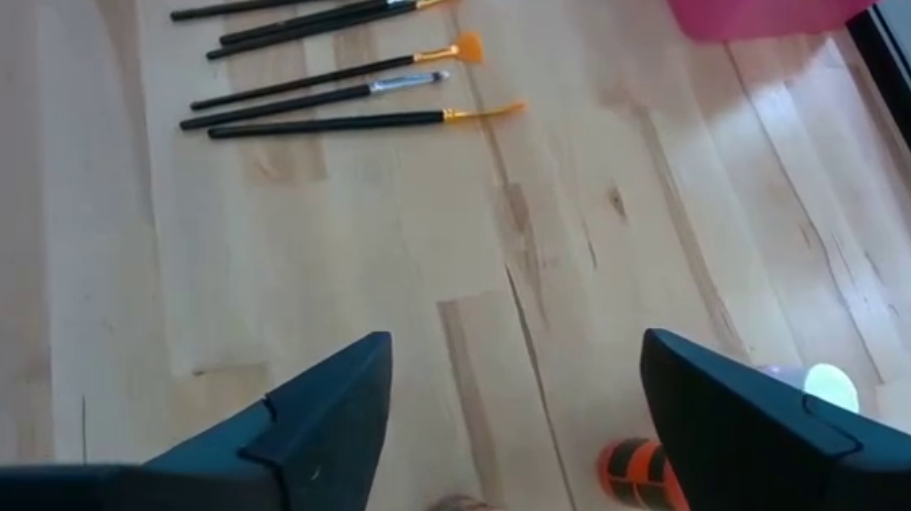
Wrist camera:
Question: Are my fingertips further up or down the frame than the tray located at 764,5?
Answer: Down

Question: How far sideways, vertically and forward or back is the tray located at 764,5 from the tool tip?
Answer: Right: 7.4 in, then up: 3.9 in, then forward: 12.1 in

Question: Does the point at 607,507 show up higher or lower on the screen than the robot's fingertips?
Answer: Lower

